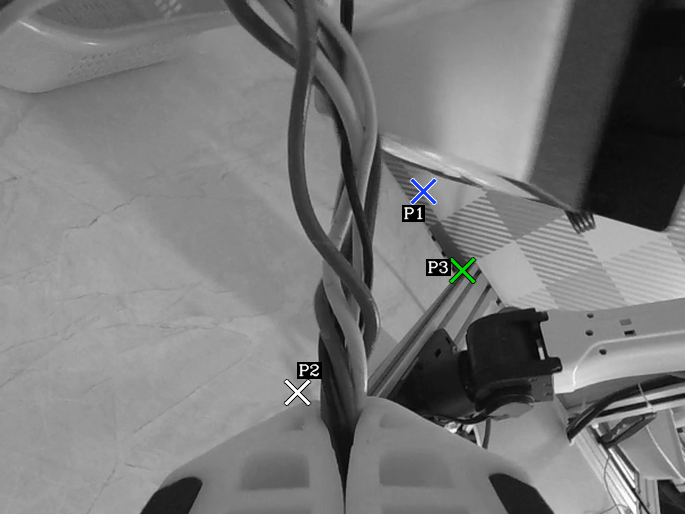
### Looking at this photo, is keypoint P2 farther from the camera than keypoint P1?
No

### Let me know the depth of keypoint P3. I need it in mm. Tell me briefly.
Approximately 735 mm.

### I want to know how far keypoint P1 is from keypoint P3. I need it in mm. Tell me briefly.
~147 mm

